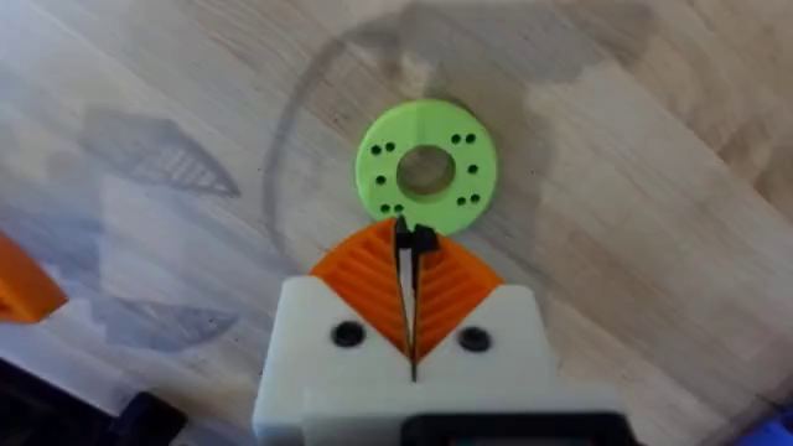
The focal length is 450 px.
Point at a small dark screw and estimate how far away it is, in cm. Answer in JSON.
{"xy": [348, 333], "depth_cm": 14.1}
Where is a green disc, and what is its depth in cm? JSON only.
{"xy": [425, 123], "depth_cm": 26.9}
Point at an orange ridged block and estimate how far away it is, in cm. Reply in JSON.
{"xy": [31, 295], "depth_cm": 15.8}
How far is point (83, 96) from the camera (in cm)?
28.2
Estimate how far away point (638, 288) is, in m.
0.329
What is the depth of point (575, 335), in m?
0.344
